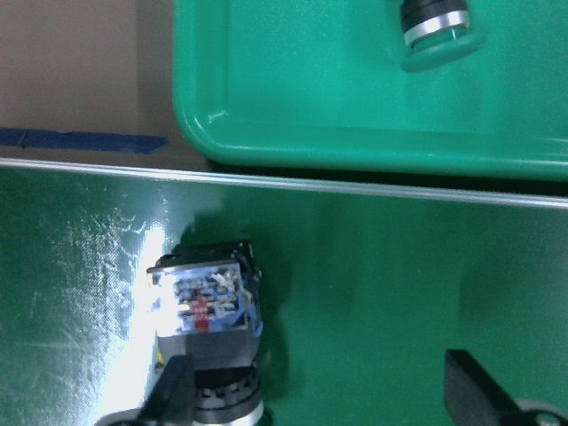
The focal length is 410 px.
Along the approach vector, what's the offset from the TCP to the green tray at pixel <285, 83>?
The remaining forward travel before the fingers are even with the green tray at pixel <285, 83> is 71 millimeters.

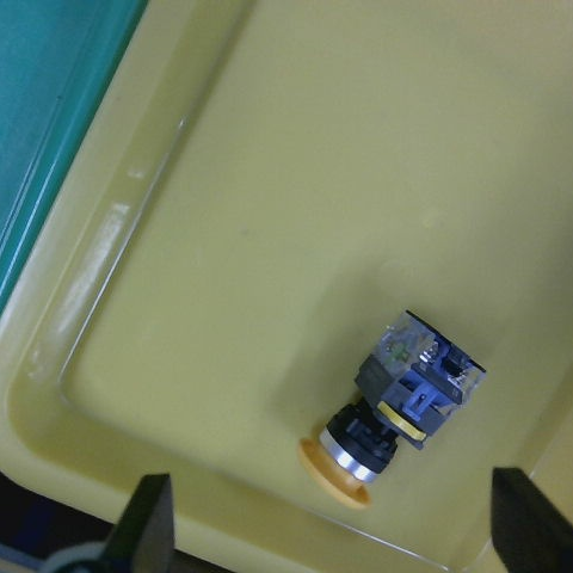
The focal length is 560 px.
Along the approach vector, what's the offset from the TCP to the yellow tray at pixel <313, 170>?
The remaining forward travel before the fingers are even with the yellow tray at pixel <313, 170> is 79 millimeters.

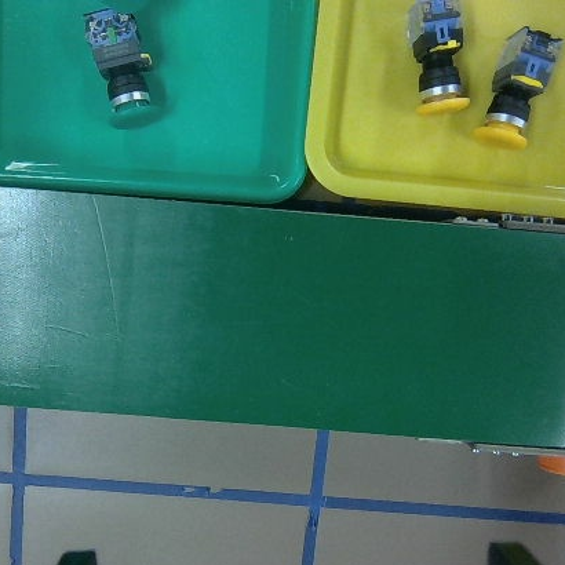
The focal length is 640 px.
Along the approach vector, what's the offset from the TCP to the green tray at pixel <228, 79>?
The remaining forward travel before the fingers are even with the green tray at pixel <228, 79> is 349 millimeters.

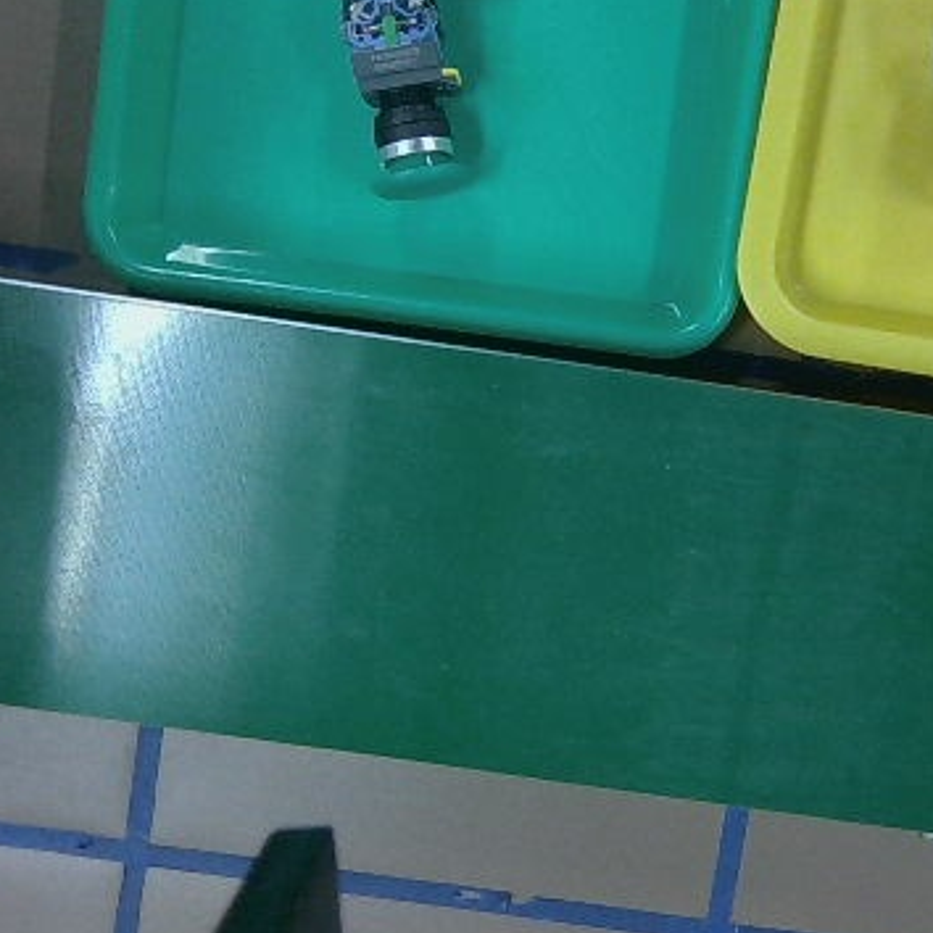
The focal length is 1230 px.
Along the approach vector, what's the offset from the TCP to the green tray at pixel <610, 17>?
The remaining forward travel before the fingers are even with the green tray at pixel <610, 17> is 353 millimeters.

